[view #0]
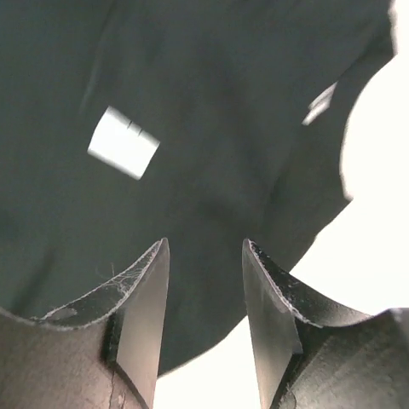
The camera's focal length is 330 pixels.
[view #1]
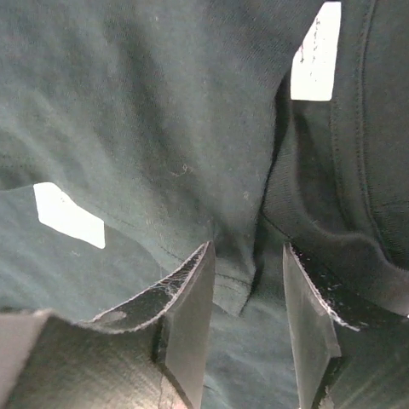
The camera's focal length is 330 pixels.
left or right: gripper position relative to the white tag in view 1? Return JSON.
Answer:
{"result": "left"}
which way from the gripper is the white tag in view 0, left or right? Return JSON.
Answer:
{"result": "left"}
